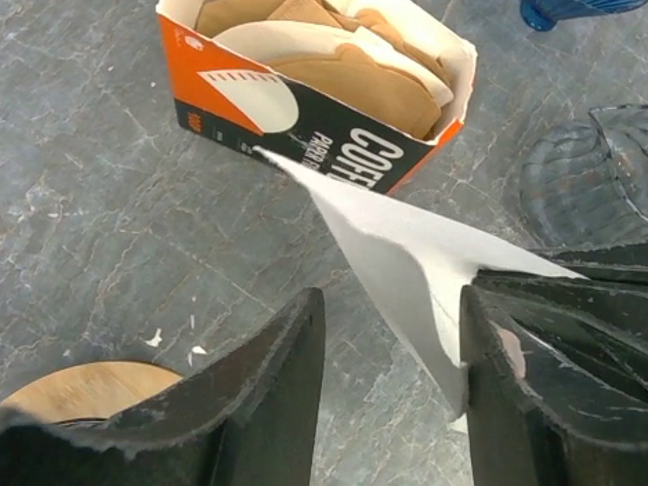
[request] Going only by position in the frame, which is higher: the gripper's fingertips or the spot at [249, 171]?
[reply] the spot at [249, 171]
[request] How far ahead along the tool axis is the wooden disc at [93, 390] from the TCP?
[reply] 2.3 centimetres
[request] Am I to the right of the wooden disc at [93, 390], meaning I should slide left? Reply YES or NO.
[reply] YES
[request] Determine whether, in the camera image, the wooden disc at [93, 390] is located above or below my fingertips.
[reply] below
